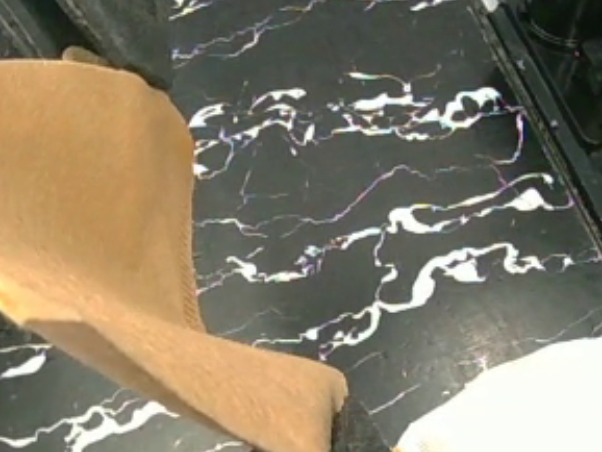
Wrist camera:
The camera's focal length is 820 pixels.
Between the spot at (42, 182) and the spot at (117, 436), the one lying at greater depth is the spot at (117, 436).
